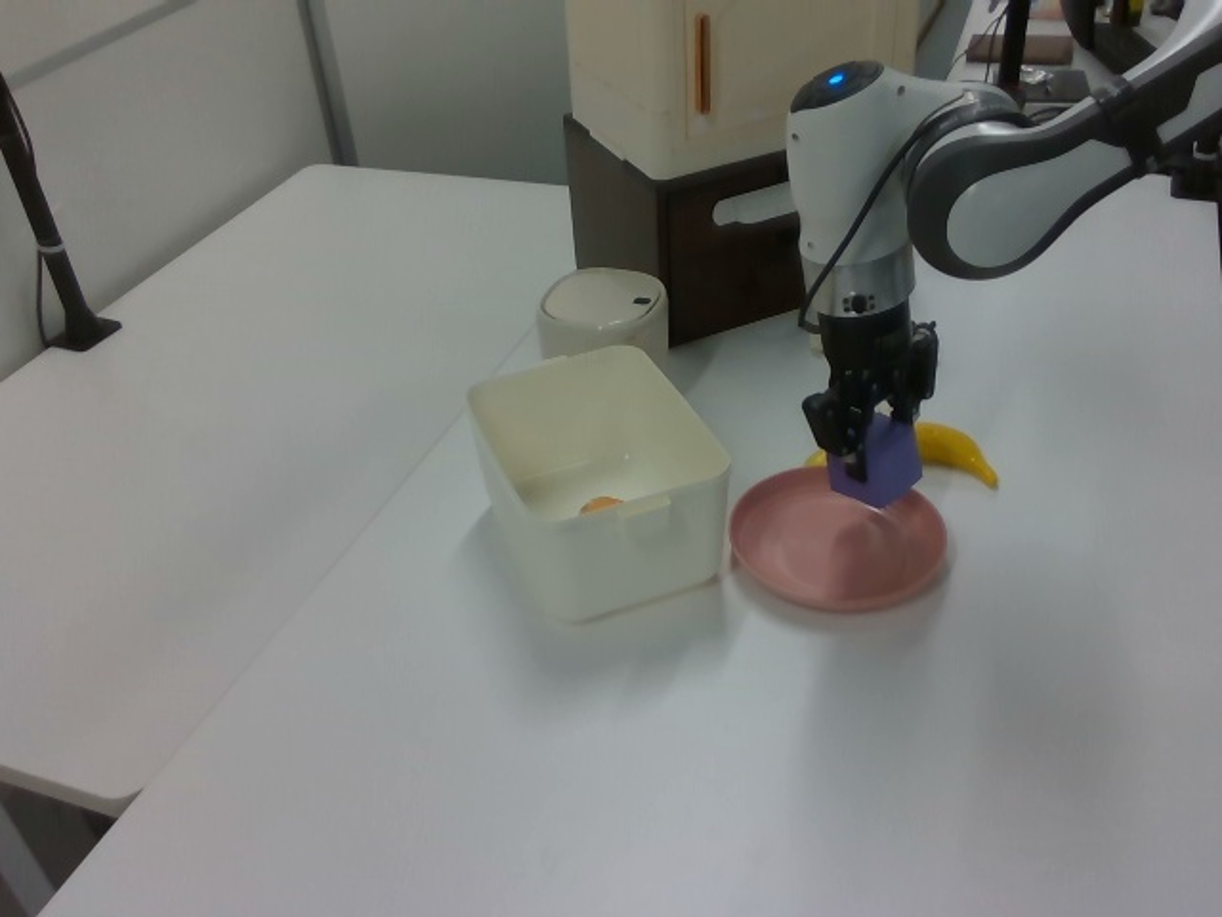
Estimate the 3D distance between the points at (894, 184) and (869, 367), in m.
0.16
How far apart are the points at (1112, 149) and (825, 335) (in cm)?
27.3
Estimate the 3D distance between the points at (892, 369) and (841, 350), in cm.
6.2
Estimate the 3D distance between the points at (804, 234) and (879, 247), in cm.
6.0
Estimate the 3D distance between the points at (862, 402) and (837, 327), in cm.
7.9
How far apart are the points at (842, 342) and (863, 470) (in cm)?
13.7
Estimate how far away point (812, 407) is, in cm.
97.4
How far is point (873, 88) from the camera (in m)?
0.83
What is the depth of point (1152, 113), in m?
0.74
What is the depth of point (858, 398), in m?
0.98
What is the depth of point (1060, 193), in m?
0.77
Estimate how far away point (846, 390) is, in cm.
97.3
